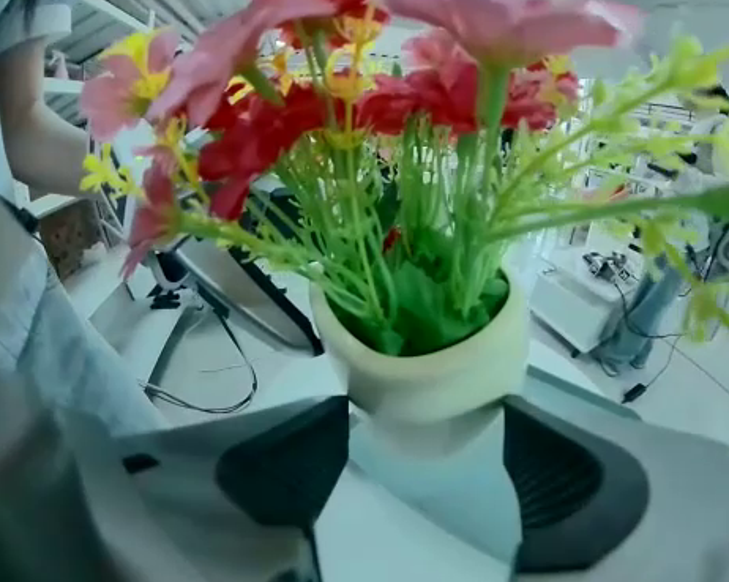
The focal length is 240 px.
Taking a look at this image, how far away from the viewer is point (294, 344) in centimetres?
13.0

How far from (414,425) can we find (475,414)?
2.4 centimetres

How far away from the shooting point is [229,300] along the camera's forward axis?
12.2cm

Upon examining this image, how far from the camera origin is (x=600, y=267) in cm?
78.0

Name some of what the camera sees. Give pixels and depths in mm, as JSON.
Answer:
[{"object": "pot", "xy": [441, 358], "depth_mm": 67}]

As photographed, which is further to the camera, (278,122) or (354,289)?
(354,289)

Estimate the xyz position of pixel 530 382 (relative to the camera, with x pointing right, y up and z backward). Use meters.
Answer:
(0.237, -0.140, -0.283)

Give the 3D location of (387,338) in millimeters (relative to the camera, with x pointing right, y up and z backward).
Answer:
(7, -16, -80)

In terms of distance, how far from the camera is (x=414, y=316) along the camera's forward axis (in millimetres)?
76

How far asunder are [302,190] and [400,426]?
90mm

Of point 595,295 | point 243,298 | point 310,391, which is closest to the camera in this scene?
point 243,298

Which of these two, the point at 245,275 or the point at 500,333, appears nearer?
the point at 500,333

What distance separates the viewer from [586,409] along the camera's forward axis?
22.3 centimetres

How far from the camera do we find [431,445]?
0.297 ft

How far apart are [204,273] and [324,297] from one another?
78 millimetres

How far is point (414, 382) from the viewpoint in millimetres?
70

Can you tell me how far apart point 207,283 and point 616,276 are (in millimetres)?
1459

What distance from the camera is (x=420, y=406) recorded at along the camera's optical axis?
7.5 cm
